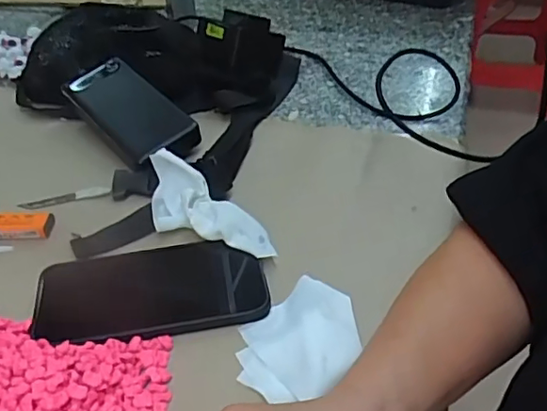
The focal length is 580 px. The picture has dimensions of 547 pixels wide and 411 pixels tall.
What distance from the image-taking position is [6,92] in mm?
687

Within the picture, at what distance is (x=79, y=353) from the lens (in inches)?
14.03

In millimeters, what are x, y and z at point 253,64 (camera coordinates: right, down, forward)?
(-22, -156, 638)

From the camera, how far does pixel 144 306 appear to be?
0.45m

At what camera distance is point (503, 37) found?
211.9 cm

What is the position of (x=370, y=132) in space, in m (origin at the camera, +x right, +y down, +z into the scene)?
(0.096, -0.072, 0.572)

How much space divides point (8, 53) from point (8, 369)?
0.52 meters

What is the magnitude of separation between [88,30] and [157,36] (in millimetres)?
92

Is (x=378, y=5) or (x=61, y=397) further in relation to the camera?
(x=378, y=5)

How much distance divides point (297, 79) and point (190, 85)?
5.21 inches

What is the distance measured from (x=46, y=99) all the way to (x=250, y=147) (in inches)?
10.50

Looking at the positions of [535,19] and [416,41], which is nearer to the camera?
[416,41]

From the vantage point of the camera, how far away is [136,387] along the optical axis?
352 mm

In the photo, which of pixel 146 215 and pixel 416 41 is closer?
pixel 146 215

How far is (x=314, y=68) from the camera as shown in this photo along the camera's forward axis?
27.35 inches

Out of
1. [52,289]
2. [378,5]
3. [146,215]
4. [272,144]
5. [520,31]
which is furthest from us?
[520,31]

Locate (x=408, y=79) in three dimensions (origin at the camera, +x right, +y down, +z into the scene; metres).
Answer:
(0.152, -0.142, 0.658)

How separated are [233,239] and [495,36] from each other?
6.432 ft

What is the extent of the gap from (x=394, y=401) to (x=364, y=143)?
31.2cm

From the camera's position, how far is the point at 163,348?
0.38m

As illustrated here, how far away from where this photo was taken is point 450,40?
0.76 m

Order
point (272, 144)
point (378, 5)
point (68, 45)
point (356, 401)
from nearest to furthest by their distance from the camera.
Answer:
point (356, 401), point (272, 144), point (68, 45), point (378, 5)

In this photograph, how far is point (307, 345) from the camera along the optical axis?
0.37 m
